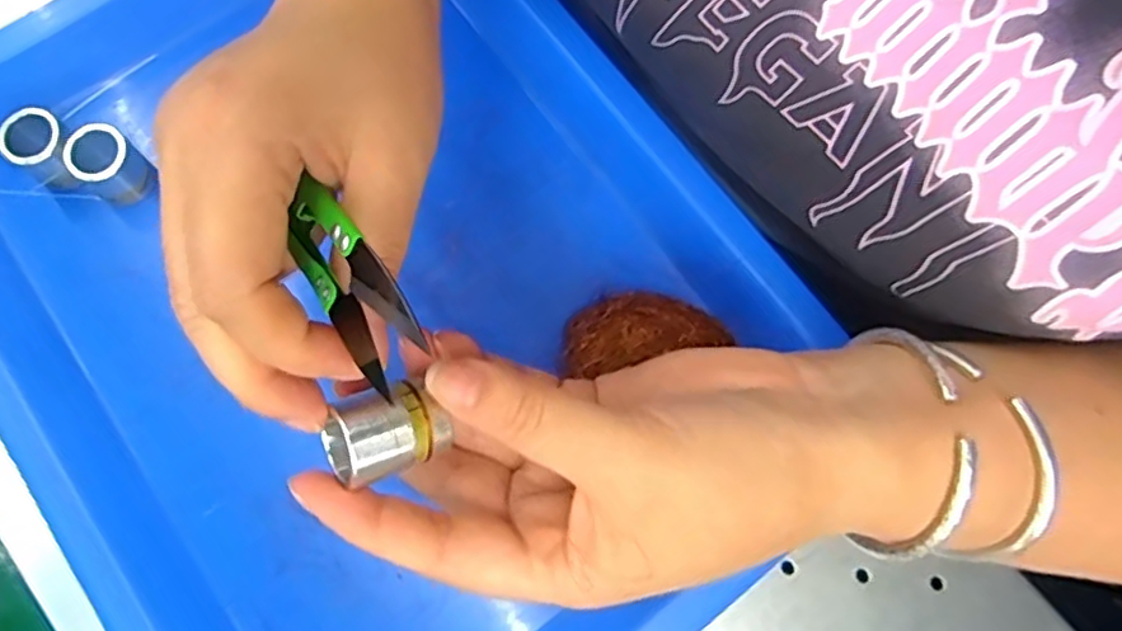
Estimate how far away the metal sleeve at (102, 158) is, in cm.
27.8
